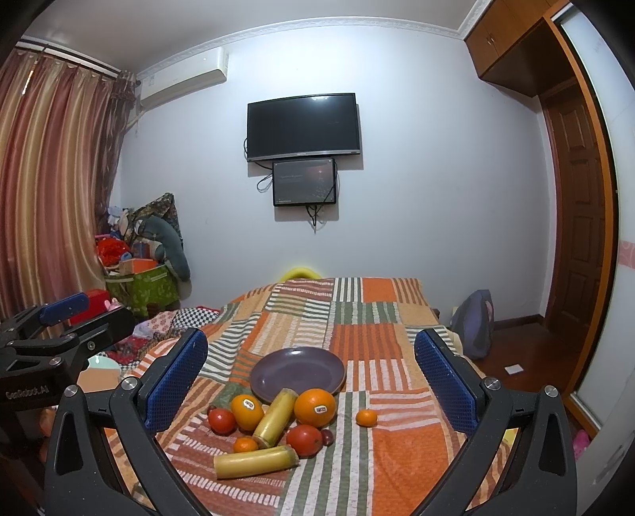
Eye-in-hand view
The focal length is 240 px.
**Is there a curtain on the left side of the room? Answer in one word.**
Yes

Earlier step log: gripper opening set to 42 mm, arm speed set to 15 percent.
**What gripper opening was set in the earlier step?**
42 mm

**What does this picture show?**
A robot gripper with blue pads is open over a bed where a plate sits beside fruits, tomatoes and two tan cylindrical pieces, in a room with a wall-mounted screen.

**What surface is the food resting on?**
It is resting on a bed covered with a patterned cloth.

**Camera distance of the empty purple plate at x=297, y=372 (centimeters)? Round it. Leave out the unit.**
48

